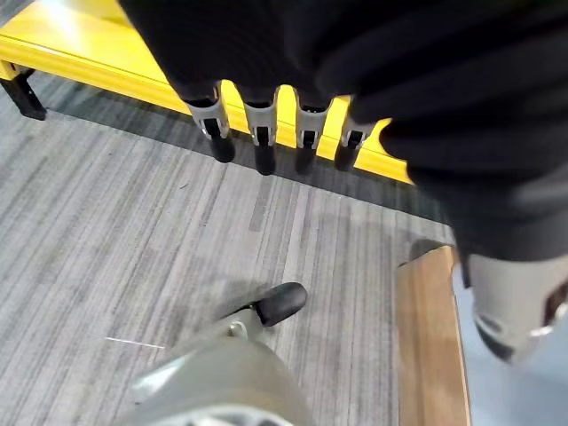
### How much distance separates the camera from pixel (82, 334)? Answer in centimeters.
About 50.3 centimeters from the camera.

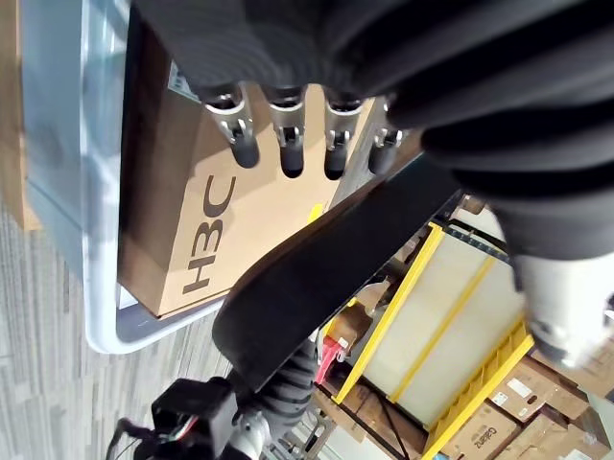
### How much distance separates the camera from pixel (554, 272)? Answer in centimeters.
About 8.9 centimeters from the camera.

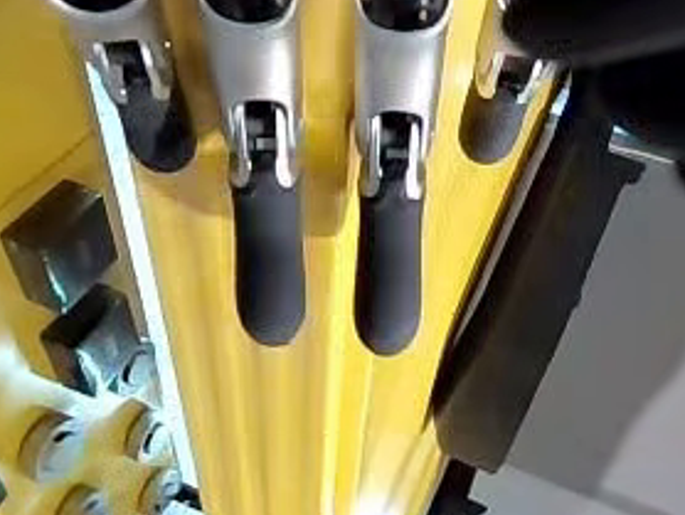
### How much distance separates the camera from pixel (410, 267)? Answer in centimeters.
About 14.4 centimeters from the camera.

